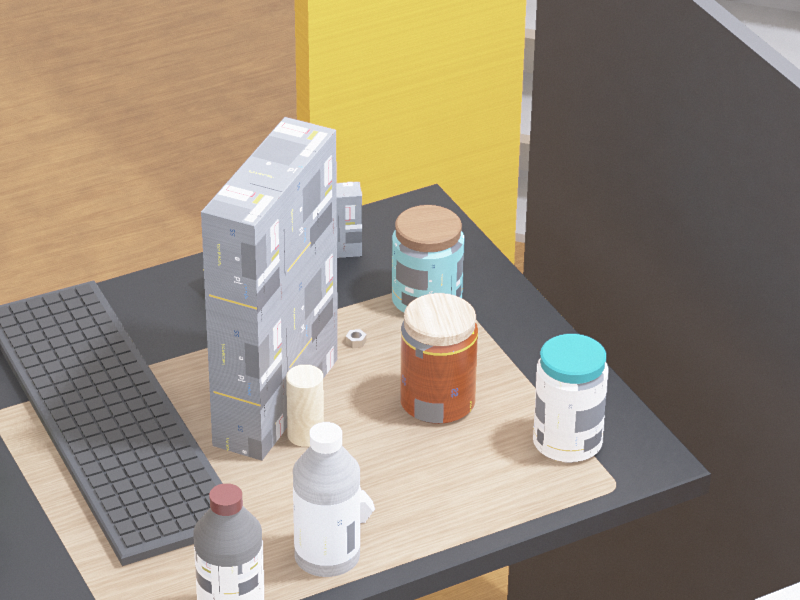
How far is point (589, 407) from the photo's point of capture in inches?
96.41

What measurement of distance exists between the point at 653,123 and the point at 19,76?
2.10m

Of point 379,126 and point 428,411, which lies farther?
point 379,126

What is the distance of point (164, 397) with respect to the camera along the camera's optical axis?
255.0 cm

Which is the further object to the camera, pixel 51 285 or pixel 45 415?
pixel 51 285

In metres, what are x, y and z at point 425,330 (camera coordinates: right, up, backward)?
(0.026, -0.031, -2.475)

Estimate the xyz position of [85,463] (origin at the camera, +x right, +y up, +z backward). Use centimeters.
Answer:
(-31.6, -16.4, -246.3)

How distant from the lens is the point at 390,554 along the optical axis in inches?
93.86

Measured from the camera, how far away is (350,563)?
2361mm

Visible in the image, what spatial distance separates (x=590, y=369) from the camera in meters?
2.43

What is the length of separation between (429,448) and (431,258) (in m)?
0.23

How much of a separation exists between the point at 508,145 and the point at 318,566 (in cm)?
164.3

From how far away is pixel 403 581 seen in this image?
2355 millimetres

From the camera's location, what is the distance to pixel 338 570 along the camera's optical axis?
2.36m

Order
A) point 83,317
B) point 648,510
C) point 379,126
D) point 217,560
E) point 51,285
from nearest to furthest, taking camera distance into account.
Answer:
point 217,560, point 648,510, point 83,317, point 379,126, point 51,285

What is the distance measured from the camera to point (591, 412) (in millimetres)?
2455

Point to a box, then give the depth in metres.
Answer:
(270, 282), 2.388 metres

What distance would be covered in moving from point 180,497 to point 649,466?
1.565 ft
